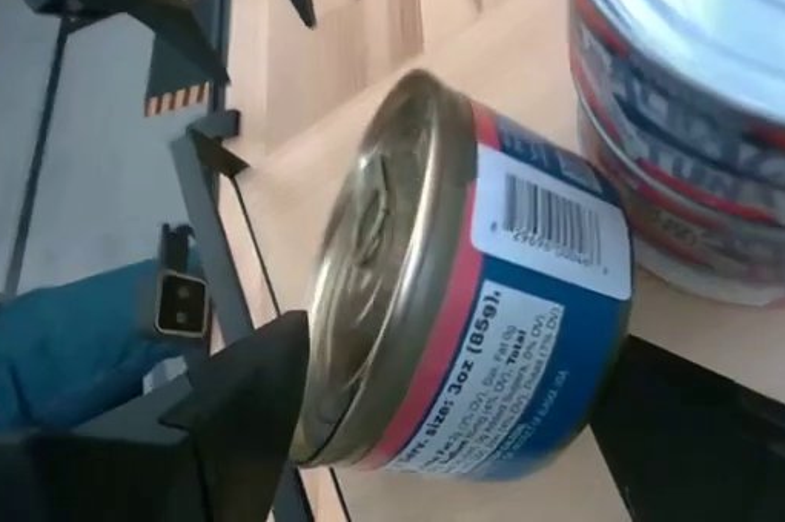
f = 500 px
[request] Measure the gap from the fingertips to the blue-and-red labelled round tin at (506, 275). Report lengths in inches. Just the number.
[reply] 1.6
